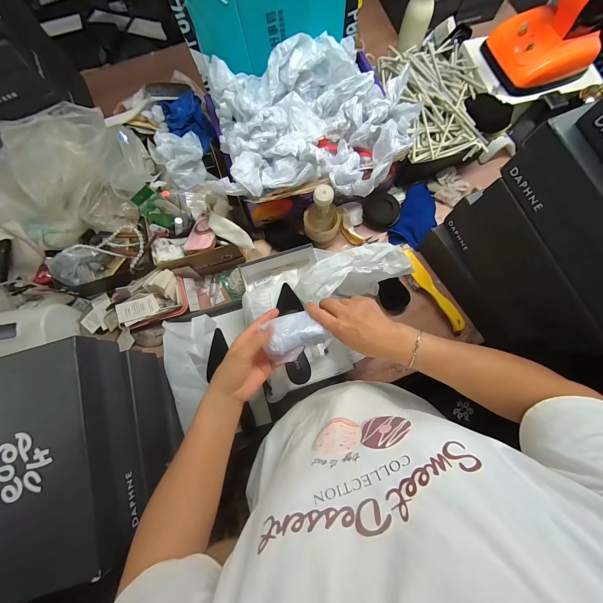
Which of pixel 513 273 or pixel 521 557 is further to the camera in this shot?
pixel 513 273

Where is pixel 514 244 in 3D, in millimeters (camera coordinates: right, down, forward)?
(361, -96, 454)

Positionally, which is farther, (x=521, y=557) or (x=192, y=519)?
(x=192, y=519)

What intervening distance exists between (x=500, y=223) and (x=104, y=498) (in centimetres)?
72.8

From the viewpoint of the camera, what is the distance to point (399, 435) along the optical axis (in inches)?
10.35

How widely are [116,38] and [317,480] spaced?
2536mm

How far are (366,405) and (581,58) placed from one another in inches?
35.58

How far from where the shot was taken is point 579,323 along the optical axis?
402 millimetres

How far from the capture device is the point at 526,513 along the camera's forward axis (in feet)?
0.60

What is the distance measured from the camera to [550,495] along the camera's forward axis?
0.643 feet

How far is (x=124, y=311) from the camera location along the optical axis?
59.2 centimetres

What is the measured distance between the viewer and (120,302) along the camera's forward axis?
0.61 metres

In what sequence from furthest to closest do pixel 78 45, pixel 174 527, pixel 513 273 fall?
pixel 78 45 → pixel 513 273 → pixel 174 527

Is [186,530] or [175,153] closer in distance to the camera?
[186,530]

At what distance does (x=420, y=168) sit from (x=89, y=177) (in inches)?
30.48

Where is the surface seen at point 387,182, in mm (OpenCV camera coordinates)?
(218, -303, 681)

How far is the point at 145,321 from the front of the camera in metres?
0.61

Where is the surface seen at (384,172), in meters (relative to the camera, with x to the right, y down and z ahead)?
(0.175, -0.271, 0.561)

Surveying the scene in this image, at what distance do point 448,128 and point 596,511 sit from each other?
749 mm

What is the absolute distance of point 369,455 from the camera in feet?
0.85

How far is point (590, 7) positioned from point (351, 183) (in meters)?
0.58

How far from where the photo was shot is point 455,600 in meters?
0.15

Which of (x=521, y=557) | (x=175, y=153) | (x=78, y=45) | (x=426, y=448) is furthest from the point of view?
(x=78, y=45)
